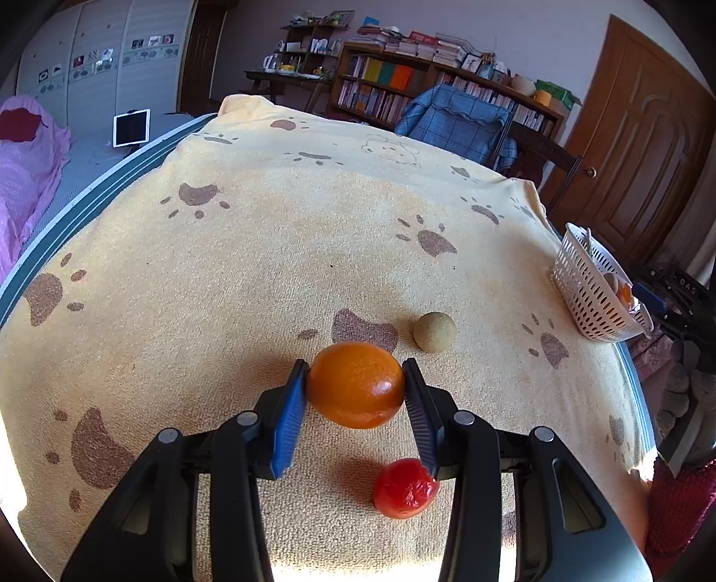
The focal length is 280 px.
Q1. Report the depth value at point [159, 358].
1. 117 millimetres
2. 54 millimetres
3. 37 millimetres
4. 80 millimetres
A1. 1

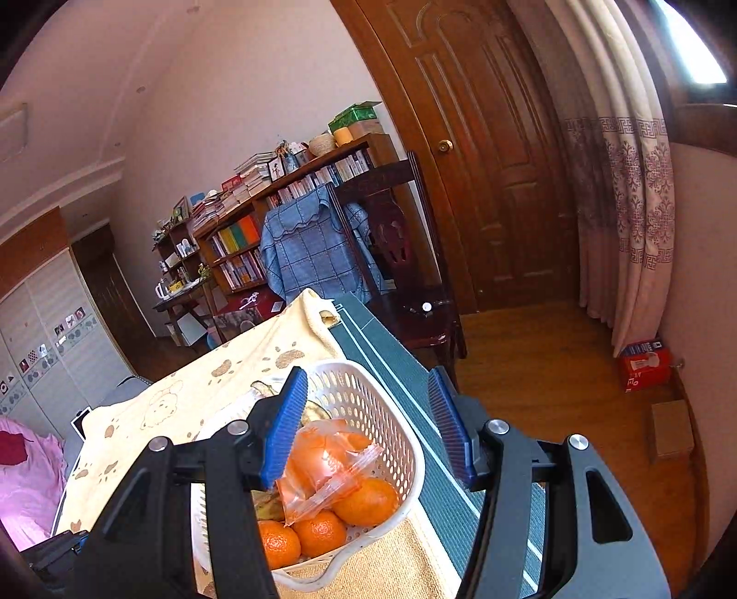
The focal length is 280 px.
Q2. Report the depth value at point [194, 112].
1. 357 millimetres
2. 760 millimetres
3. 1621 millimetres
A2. 3

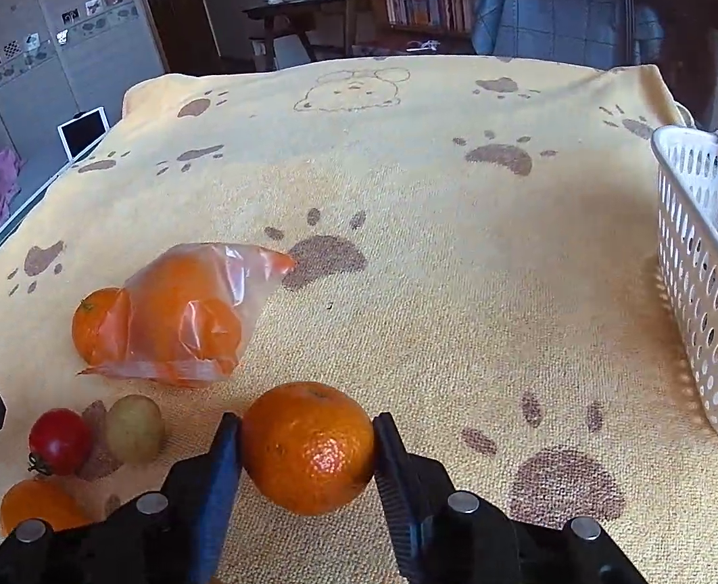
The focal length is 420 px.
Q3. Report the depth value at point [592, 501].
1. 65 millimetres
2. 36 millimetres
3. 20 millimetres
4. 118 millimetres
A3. 4

